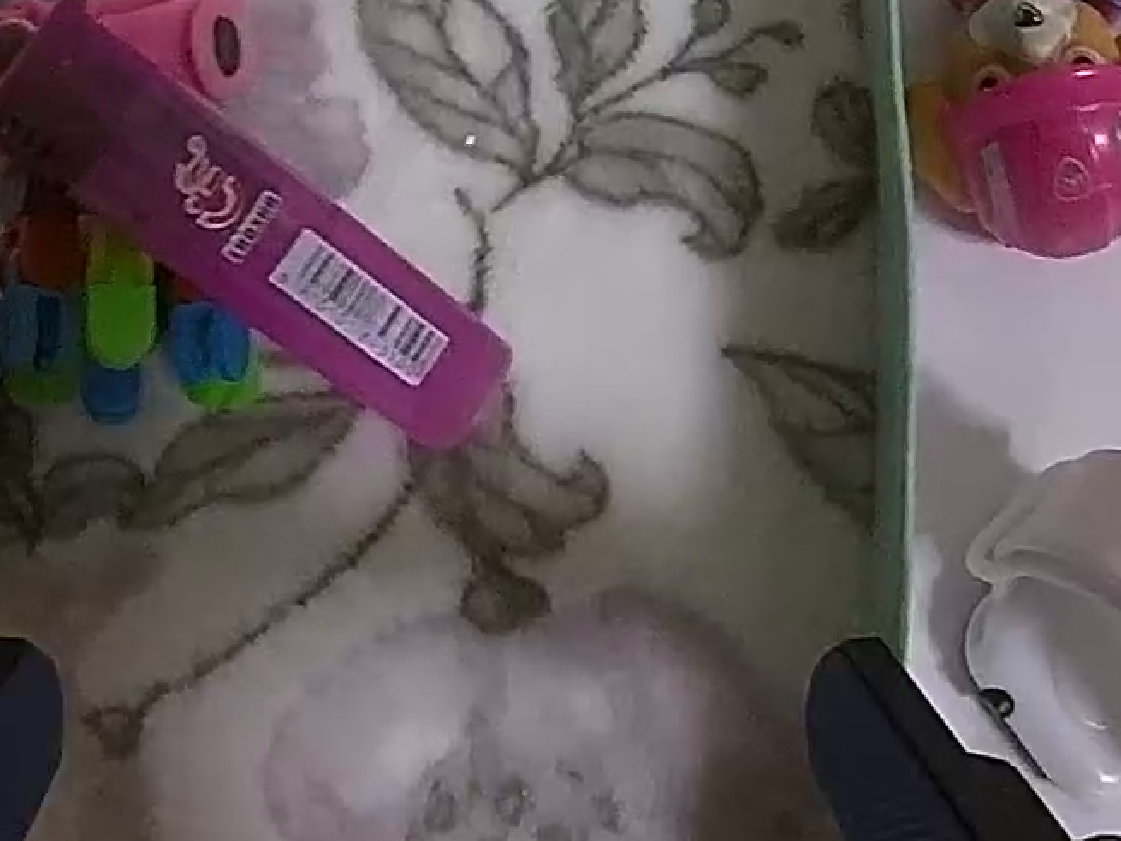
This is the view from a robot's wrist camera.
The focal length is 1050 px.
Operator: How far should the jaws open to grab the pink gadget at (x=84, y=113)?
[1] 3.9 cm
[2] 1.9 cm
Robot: 2
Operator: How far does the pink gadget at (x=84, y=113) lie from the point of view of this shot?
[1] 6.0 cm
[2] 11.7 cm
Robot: 2
